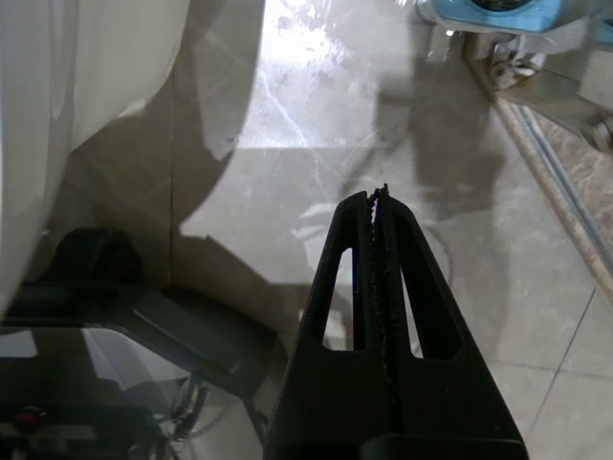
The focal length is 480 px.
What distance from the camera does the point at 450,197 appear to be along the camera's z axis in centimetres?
60.1

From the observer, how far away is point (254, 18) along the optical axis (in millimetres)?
534

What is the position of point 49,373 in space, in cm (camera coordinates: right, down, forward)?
(-24.3, 13.5, 45.5)

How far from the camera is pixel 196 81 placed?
1.871 ft

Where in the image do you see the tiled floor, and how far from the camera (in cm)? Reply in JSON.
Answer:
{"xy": [515, 299], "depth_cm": 65.1}

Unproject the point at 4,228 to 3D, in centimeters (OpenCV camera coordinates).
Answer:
(-13.4, -0.1, 21.5)

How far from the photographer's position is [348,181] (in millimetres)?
608

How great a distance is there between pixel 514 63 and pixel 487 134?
106 mm

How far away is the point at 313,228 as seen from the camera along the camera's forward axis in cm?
64.0

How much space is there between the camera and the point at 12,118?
0.202 m

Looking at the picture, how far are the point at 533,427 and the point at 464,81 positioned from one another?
0.544 meters

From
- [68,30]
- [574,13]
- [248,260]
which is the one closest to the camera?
[68,30]

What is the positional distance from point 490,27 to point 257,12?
26.7 cm

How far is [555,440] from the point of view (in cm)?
73.3

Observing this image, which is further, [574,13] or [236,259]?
[236,259]

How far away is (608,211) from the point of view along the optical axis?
1.803 ft

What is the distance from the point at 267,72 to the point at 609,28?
0.365m
